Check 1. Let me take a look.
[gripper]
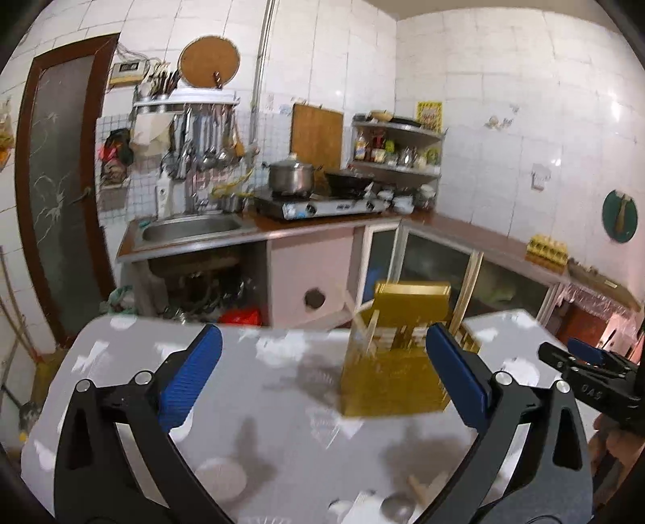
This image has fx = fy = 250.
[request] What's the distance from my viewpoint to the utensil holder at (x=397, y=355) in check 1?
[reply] 0.23 m
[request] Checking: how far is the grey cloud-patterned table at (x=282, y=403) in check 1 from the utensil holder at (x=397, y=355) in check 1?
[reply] 0.17 m
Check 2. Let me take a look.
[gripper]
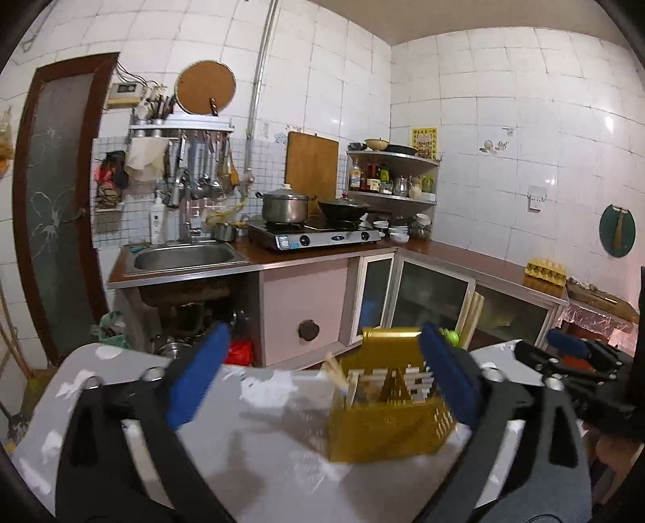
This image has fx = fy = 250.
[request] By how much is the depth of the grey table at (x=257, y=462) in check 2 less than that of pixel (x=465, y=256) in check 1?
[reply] 0.99 m
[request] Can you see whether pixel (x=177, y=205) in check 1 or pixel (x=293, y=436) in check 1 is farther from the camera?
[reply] Pixel (x=177, y=205) in check 1
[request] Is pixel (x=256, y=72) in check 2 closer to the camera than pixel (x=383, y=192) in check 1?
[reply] Yes
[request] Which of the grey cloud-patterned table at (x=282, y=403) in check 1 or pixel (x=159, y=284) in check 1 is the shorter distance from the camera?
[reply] The grey cloud-patterned table at (x=282, y=403) in check 1
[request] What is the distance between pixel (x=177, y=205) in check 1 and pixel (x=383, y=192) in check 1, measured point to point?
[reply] 1.56 m
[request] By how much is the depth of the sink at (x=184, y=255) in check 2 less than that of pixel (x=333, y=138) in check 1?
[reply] 0.67 m
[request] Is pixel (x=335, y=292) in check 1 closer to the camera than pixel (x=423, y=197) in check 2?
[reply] Yes
